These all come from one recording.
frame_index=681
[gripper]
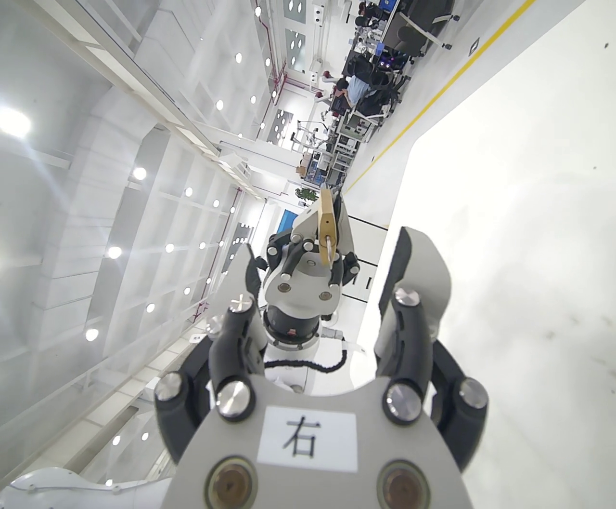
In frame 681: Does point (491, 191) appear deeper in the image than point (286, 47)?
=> no
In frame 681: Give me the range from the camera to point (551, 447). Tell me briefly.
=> Somewhere near 14 cm.
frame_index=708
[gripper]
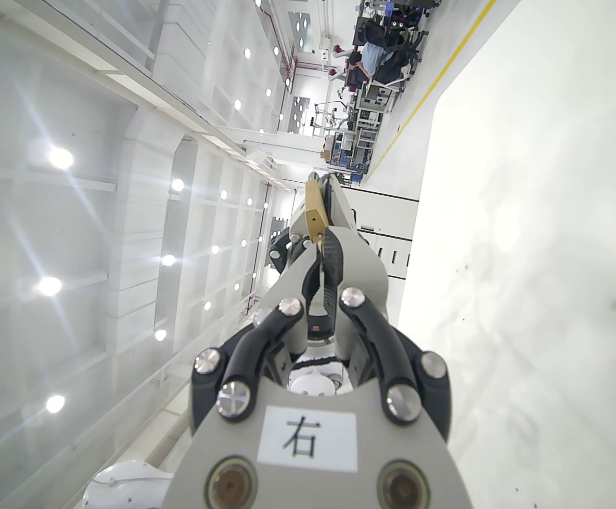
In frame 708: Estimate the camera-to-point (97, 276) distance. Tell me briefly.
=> It's roughly 330 cm from the lens.
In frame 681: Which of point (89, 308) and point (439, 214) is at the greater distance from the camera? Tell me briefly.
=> That would be point (89, 308).
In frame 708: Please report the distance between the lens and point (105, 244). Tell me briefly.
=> Its depth is about 336 cm.
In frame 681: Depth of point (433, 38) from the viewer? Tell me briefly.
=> Looks like 231 cm.
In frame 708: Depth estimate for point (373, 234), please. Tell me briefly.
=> I'd estimate 179 cm.
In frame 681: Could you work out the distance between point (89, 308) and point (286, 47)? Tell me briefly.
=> It's about 754 cm.
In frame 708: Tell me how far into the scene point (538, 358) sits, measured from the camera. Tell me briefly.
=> That's 18 cm.
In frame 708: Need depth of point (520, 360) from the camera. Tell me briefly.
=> The camera is 20 cm from point (520, 360).
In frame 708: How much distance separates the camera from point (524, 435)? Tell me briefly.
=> It's 18 cm away.
